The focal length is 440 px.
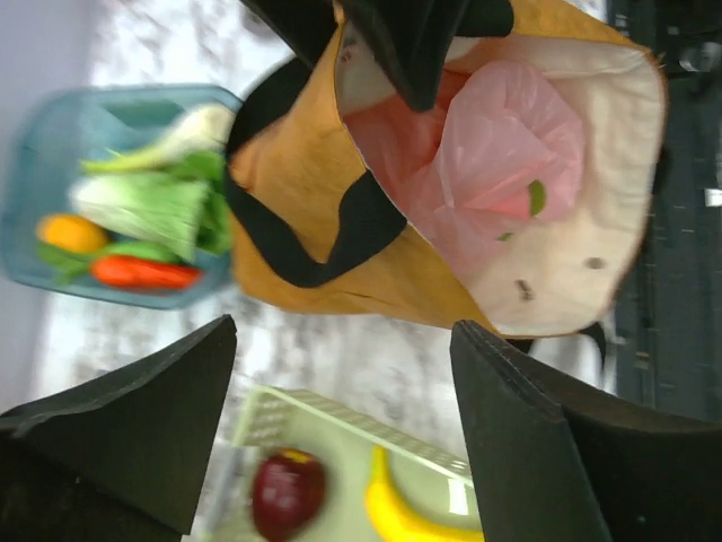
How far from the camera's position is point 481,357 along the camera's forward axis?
0.380 feet

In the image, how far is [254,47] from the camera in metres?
0.582

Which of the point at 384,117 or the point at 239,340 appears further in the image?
the point at 239,340

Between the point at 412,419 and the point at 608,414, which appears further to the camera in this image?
the point at 412,419

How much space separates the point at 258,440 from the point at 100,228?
354mm

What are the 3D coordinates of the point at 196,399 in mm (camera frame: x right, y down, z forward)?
(-44, 32, 116)

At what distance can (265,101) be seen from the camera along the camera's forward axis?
12.75 inches

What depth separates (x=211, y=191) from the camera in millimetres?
421

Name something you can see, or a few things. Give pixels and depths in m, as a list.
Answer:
- pink bag (496,158): 0.313 m

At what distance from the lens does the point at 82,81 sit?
681 millimetres

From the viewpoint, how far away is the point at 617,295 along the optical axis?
0.398 m

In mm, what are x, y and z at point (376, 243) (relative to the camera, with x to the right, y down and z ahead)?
(6, -17, 230)

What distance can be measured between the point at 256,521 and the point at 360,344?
19.1cm

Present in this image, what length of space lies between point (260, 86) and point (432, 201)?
5.98 inches

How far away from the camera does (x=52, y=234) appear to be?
1.821 ft

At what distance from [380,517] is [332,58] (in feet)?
1.229

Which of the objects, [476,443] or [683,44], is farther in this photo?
[683,44]

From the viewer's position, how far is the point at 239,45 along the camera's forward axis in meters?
0.591
